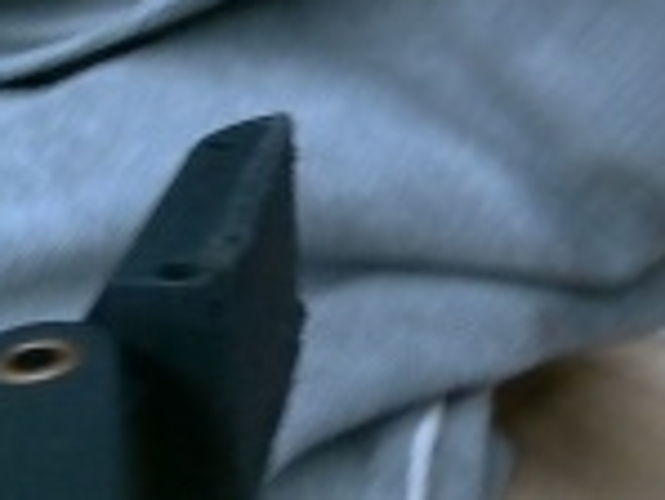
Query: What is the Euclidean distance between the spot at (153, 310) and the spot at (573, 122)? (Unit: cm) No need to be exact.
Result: About 10 cm.
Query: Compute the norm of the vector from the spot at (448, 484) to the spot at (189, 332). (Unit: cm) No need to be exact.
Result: About 10 cm.
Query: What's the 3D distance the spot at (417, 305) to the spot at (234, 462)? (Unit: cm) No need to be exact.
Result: About 9 cm.
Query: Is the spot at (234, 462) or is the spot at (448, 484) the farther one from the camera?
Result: The spot at (448, 484).
